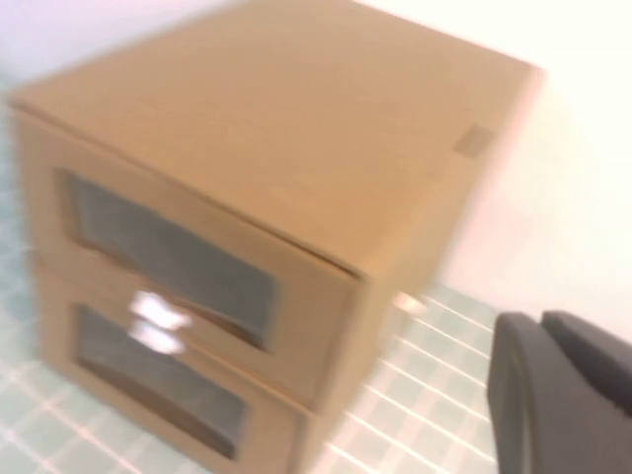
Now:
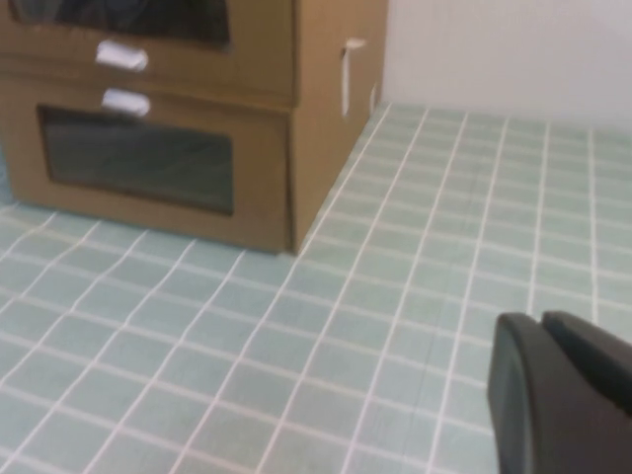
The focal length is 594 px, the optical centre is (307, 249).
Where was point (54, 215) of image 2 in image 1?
[71, 390]
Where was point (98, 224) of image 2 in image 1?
[108, 414]
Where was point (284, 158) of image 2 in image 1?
[296, 446]
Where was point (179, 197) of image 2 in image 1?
[188, 423]
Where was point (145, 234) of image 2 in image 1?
[149, 442]
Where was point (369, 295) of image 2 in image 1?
out of view
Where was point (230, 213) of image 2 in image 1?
[231, 458]
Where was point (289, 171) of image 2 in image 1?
[299, 454]
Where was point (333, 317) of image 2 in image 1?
out of view
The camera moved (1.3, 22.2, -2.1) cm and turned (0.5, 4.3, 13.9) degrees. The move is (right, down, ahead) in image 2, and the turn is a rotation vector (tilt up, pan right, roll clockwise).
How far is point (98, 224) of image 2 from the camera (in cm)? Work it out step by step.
Match in image 1: (108, 414)
Lens distortion: small
With the camera's turn undone = (108, 414) rotated by (-0.5, -4.3, -13.9) degrees = (105, 474)
Shift in y = 474 - 224 = 250 px
Pixels from centre = 474 - 249 = 225 px
Depth = (focal length × move down - pixels from centre × move ahead) / shift = (594 × 22.2 - 225 × (-2.1)) / 250 = (13186.8 - (-472.5)) / 250 = 13659.3 / 250 = 54.6 cm
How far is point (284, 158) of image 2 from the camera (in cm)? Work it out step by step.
Match in image 1: (296, 446)
Lens distortion: small
With the camera's turn undone = (296, 446) rotated by (-0.5, -4.3, -13.9) degrees = (300, 454)
Shift in y = 454 - 158 = 296 px
Pixels from centre = 454 - 249 = 205 px
Depth = (focal length × move down - pixels from centre × move ahead) / shift = (594 × 22.2 - 205 × (-2.1)) / 296 = (13186.8 - (-430.5)) / 296 = 13617.3 / 296 = 46.0 cm
